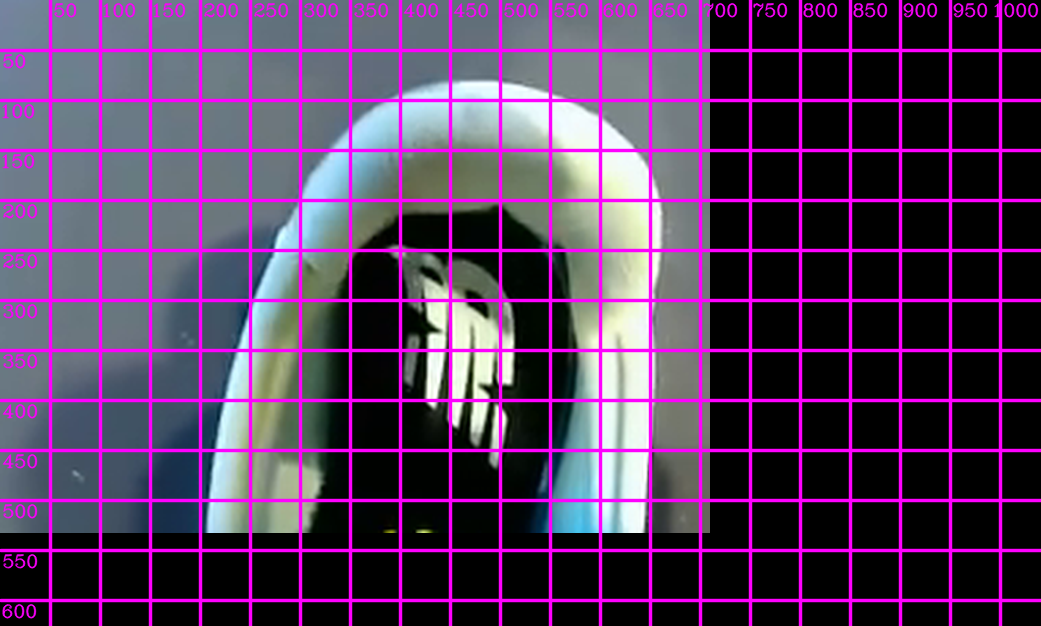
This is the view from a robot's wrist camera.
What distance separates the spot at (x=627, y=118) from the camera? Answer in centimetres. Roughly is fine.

19 centimeters

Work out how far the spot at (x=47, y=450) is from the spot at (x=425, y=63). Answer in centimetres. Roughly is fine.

19 centimeters

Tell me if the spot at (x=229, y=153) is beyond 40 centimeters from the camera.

nope

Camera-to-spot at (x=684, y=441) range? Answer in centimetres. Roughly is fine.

17 centimeters

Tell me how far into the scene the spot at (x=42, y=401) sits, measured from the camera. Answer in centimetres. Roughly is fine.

17 centimeters

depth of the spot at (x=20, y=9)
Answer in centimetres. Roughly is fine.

20 centimeters

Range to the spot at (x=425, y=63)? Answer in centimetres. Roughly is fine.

19 centimeters

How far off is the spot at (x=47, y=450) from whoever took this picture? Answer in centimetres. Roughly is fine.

17 centimeters

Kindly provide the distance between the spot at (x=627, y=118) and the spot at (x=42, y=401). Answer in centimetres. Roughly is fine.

23 centimeters

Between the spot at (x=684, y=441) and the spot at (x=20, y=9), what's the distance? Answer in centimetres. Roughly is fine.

31 centimeters

